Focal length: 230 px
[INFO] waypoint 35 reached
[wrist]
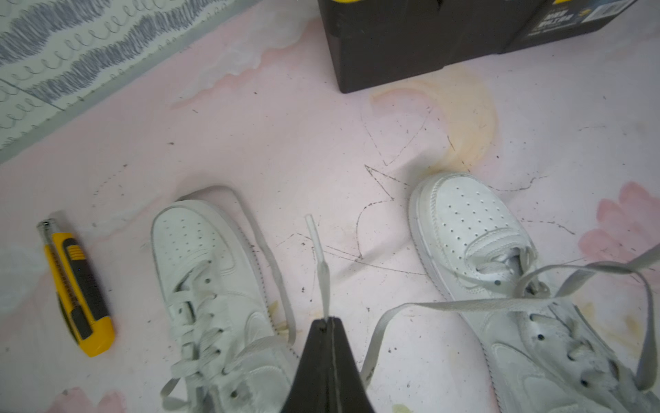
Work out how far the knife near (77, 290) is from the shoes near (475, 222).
40.6 cm

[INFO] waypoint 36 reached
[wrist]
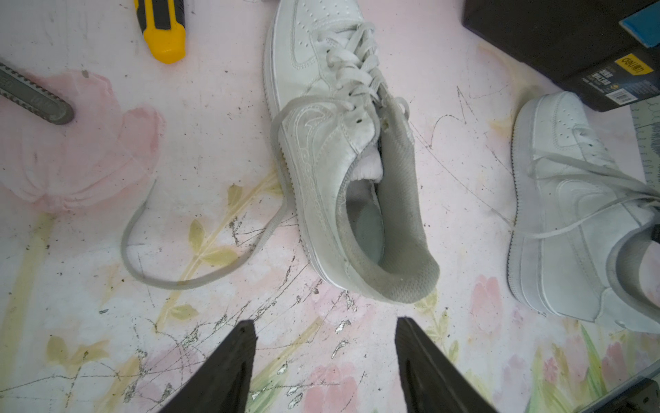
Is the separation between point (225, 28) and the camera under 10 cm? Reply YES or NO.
NO

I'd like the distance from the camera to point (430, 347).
7.5 cm

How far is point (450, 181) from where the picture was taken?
29.7 cm

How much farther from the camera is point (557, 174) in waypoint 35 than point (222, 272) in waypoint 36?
5.7 cm

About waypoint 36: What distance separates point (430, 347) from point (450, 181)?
26.3 cm

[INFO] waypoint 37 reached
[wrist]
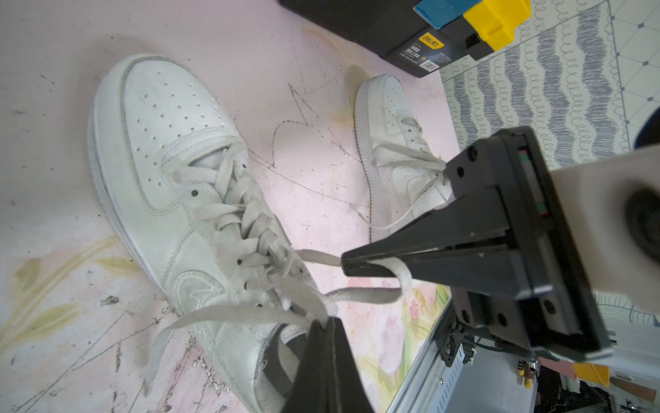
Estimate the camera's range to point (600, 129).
46.4 cm

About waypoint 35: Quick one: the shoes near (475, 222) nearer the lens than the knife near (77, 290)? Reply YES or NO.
YES

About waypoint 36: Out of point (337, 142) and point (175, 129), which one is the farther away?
point (175, 129)

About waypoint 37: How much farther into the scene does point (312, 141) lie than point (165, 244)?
14.7 cm

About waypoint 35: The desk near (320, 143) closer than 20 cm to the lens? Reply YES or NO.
NO

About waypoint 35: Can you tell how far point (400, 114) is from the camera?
28.4 cm

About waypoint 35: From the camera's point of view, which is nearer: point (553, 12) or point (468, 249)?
point (468, 249)

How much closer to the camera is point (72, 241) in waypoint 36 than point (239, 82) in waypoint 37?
6.6 cm

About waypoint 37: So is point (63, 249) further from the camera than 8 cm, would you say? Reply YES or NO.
YES

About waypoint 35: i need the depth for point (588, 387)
14.2 cm

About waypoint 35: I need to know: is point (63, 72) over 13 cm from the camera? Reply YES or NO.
YES

